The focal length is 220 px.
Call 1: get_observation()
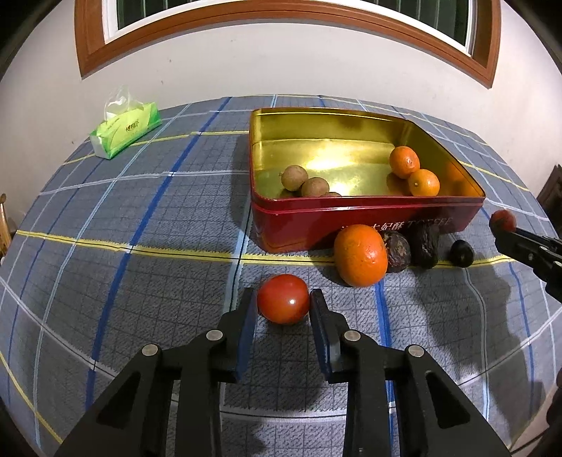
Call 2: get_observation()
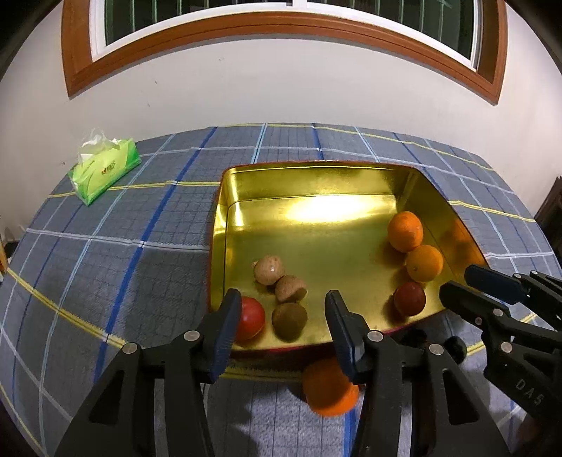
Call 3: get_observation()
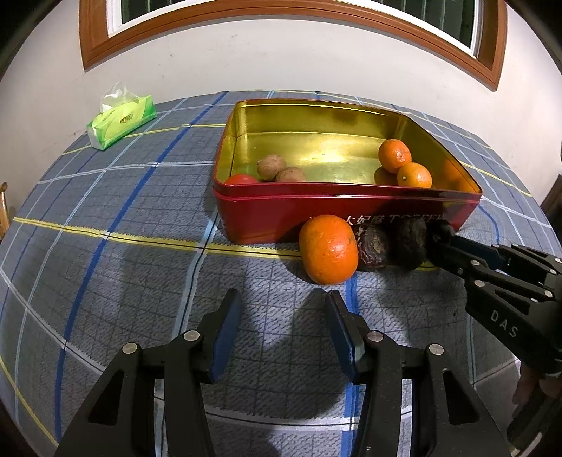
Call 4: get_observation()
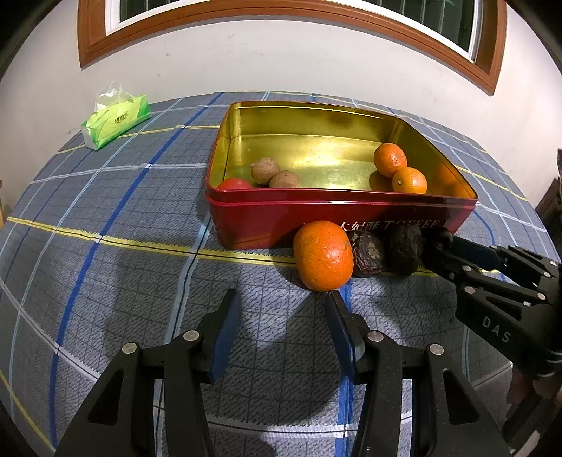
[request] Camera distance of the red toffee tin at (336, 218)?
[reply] roughly 5.2 in
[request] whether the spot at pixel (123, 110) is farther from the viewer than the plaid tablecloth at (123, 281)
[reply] yep
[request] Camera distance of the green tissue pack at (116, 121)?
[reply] roughly 10.2 in
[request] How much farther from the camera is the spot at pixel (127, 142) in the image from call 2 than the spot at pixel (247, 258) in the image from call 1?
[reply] 4.7 in
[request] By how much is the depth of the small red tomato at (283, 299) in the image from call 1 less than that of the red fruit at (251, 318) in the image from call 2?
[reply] 0.9 in
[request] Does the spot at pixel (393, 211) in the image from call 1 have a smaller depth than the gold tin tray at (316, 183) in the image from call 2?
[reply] yep
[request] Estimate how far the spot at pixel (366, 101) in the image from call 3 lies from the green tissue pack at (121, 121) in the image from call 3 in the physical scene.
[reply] roughly 21.1 in
